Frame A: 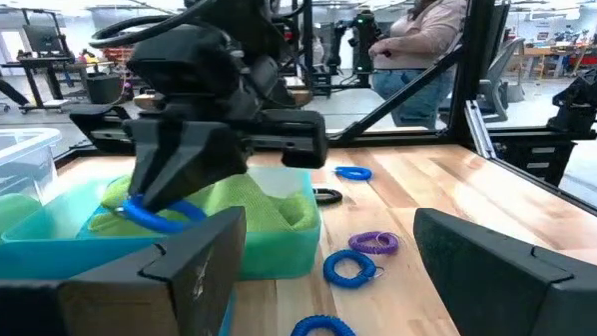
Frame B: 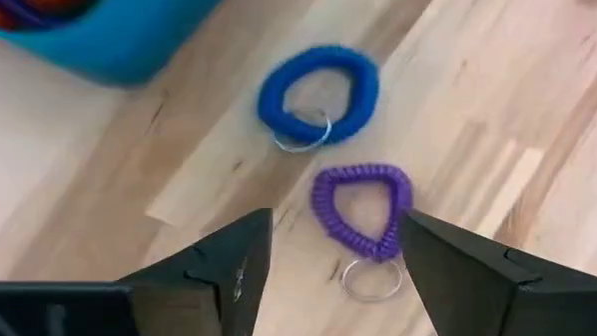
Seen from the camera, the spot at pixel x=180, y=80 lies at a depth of 0.149 metres.
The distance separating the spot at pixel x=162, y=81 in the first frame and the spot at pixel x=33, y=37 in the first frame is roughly 4.733 metres.
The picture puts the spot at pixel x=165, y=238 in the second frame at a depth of 0.140 metres.
